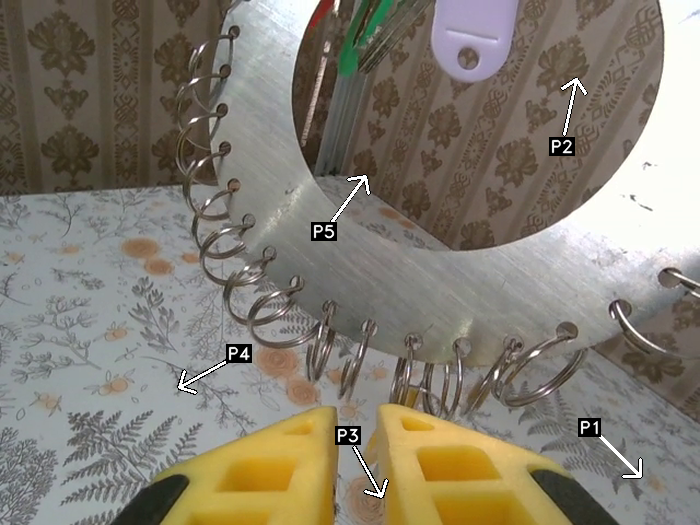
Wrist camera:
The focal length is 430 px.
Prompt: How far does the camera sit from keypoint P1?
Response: 0.39 m

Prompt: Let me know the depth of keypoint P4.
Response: 0.34 m

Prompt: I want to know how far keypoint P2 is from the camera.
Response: 0.55 m

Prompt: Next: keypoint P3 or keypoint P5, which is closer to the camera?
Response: keypoint P3

